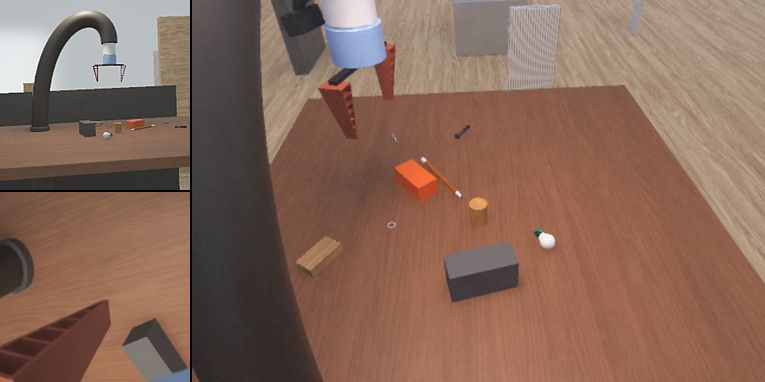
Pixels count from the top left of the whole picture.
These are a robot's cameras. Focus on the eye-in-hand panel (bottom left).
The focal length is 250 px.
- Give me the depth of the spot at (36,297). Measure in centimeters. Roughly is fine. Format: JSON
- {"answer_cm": 43}
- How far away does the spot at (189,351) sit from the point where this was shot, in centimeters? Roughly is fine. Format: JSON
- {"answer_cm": 35}
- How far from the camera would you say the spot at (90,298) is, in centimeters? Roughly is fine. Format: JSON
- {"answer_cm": 38}
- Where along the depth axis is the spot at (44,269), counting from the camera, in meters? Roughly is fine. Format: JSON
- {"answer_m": 0.40}
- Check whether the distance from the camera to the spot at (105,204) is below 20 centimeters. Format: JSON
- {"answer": false}
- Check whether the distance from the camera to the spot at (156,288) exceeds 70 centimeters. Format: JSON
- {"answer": false}
